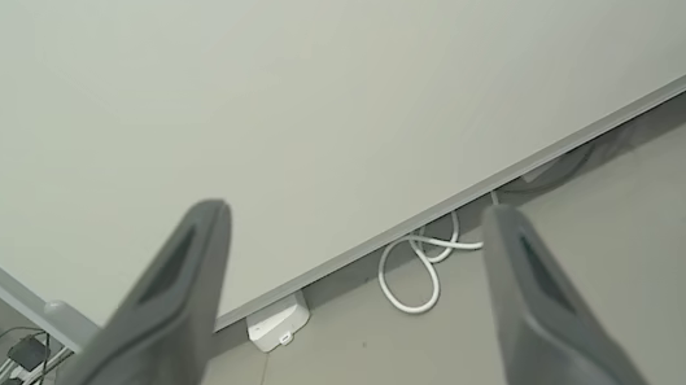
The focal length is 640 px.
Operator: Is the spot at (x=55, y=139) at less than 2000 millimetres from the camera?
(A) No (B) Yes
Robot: B
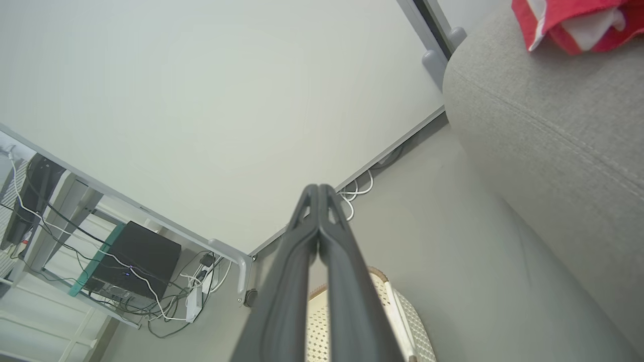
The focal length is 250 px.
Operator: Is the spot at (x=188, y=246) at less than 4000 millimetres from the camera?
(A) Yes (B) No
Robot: A
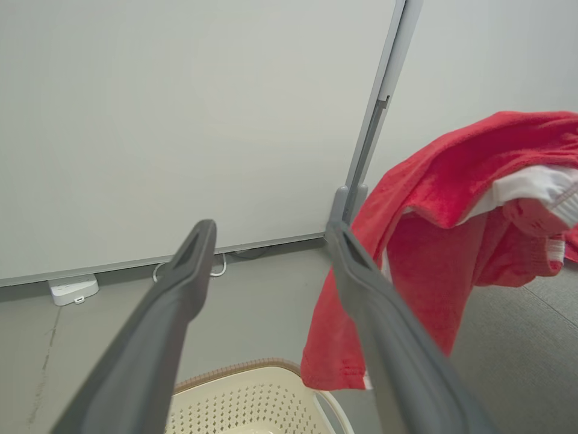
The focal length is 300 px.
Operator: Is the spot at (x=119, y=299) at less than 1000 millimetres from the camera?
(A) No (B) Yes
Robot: B
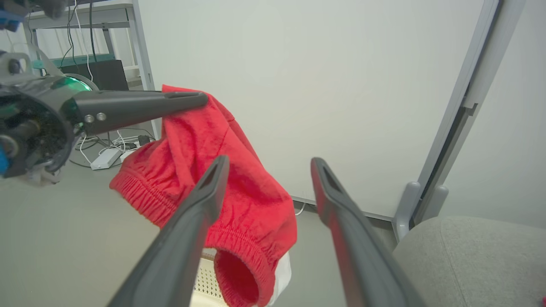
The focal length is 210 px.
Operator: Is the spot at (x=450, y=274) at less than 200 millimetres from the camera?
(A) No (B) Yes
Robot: A
